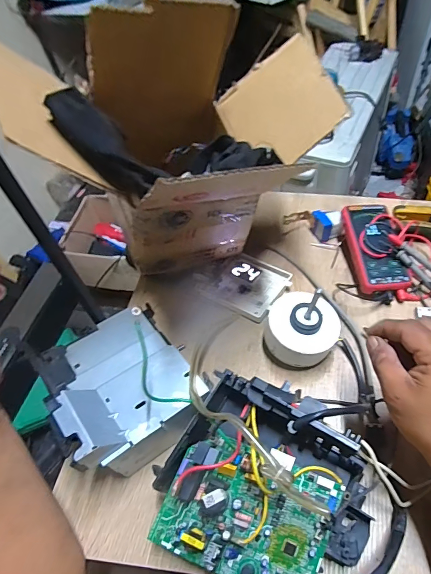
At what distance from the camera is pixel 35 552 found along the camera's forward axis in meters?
0.308

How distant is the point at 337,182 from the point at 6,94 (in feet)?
3.038

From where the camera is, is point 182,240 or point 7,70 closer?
point 7,70

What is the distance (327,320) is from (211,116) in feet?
1.046

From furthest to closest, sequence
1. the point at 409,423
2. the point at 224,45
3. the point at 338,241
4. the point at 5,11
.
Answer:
the point at 5,11 > the point at 338,241 > the point at 224,45 > the point at 409,423

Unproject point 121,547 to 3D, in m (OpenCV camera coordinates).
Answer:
(-0.095, 0.270, 0.347)

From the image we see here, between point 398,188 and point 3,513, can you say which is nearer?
point 3,513

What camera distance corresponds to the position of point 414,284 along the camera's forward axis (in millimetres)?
492

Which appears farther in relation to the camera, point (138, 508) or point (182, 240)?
point (182, 240)

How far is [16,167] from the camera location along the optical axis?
164.2 cm

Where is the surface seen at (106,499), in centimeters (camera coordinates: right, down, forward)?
(-11.6, 23.6, 38.3)

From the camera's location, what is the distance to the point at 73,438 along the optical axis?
348 mm

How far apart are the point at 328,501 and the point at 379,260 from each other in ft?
1.127

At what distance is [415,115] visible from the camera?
1.703m

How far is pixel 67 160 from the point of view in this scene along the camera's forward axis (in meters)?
0.365

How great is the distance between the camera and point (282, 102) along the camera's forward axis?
1.528 feet

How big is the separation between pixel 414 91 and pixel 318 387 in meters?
1.839

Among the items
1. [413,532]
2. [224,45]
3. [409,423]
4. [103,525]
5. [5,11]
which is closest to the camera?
[409,423]

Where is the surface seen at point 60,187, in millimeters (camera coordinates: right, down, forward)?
(-625, -383, 1781)

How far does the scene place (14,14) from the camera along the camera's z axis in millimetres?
1637

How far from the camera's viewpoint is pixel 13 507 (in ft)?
1.030

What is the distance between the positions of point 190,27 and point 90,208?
3.463 feet

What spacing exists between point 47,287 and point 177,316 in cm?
61.1
